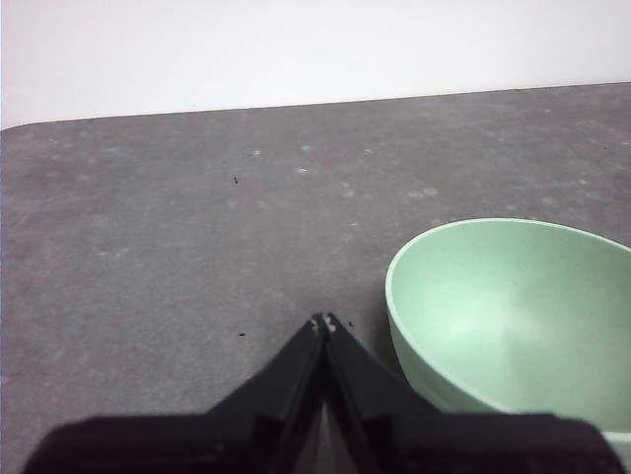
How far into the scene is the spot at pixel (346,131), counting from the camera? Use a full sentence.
The spot at pixel (346,131) appears at a camera distance of 649mm.

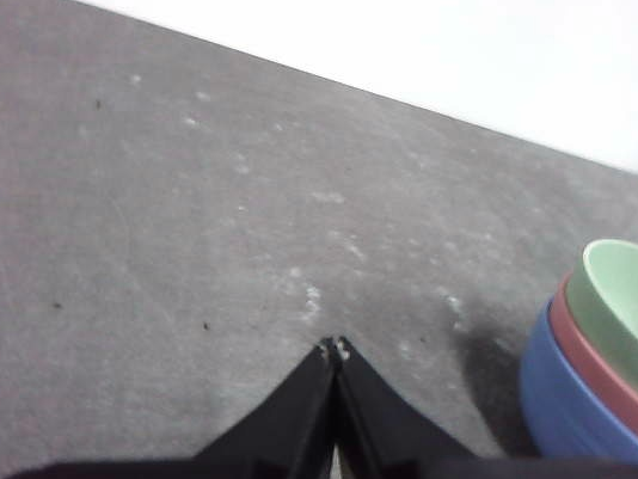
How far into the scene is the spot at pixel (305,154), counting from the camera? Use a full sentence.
The spot at pixel (305,154) appears at a camera distance of 546mm.

